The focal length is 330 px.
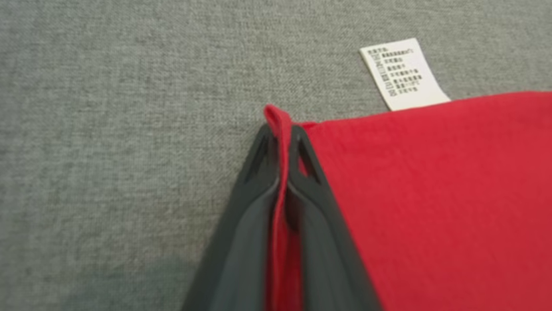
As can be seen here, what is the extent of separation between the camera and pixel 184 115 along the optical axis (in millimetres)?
89

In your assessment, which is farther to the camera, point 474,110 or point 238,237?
point 474,110

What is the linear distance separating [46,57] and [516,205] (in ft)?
0.485

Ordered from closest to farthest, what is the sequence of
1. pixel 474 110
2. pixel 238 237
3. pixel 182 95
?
pixel 238 237 < pixel 182 95 < pixel 474 110

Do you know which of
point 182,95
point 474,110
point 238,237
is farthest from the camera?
point 474,110

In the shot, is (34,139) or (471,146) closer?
(34,139)

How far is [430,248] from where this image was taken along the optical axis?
92 mm

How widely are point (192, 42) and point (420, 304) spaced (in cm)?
9.8

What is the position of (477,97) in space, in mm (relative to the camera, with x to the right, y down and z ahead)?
(73, -21, 116)

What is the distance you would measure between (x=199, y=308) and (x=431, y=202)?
0.236 ft

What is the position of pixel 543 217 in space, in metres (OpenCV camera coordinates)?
(0.085, 0.020, 0.103)

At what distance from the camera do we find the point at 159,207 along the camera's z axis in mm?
81

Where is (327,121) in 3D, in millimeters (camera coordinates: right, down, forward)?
(16, -10, 99)

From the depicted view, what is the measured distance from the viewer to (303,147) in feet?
0.293

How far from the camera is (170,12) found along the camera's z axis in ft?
0.329

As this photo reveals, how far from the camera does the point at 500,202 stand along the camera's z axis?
4.01 inches

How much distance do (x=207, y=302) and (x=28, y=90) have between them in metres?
0.073

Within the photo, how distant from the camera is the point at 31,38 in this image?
8.7 cm

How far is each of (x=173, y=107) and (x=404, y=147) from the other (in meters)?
0.071

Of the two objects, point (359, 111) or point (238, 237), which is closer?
point (238, 237)

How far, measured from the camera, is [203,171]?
86mm

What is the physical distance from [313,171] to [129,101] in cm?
5.4

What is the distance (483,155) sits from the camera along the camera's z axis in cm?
10.7
